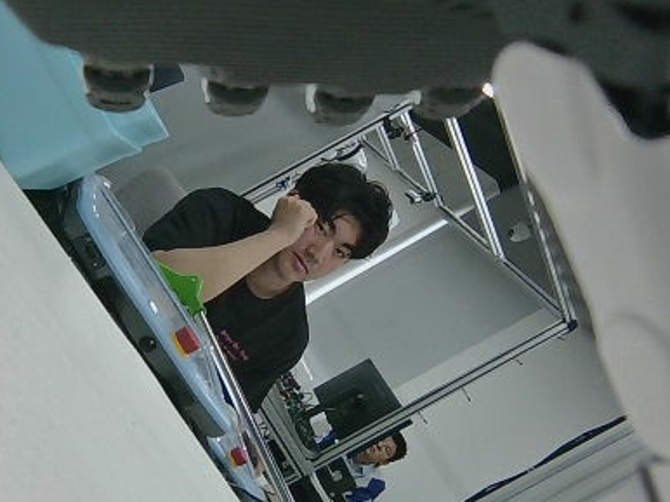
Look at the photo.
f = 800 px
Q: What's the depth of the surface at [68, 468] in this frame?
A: About 0.391 meters.
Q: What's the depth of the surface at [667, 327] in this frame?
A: About 0.079 meters.
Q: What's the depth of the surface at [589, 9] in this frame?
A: About 0.072 meters.
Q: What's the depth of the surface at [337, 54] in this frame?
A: About 0.093 meters.
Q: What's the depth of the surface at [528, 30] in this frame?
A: About 0.079 meters.
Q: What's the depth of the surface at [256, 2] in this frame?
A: About 0.084 meters.
